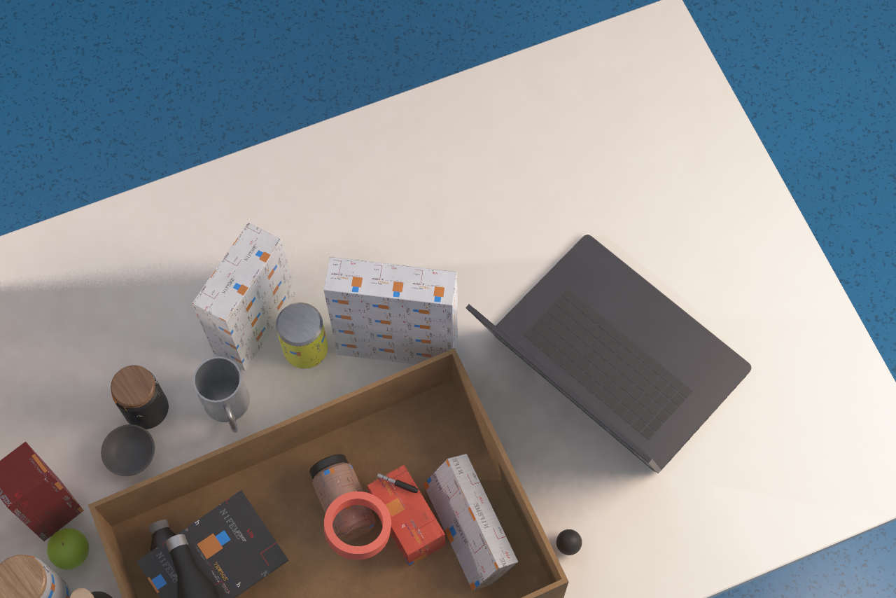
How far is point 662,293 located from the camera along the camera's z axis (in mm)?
2473

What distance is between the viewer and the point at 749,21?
3389 mm

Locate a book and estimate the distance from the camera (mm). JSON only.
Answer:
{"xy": [220, 551], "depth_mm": 2236}

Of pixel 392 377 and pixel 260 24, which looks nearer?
pixel 392 377

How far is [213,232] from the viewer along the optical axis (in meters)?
2.52

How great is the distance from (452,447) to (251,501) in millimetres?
327

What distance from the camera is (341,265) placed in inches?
86.69

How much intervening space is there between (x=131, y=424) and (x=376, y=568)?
454 millimetres

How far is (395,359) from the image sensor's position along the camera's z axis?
241.9cm

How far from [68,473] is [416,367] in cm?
58.2

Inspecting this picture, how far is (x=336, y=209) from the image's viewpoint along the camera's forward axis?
253.8 centimetres

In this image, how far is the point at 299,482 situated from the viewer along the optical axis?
7.705 ft

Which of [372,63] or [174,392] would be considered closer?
[174,392]

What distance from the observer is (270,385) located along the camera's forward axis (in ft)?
7.92

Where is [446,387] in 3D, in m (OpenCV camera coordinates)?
(-0.002, 0.143, 2.408)

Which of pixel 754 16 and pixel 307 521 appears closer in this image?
pixel 307 521

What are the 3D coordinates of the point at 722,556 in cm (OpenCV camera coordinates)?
(42.3, 39.7, 230.0)

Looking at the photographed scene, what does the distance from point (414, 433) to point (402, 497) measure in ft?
0.47
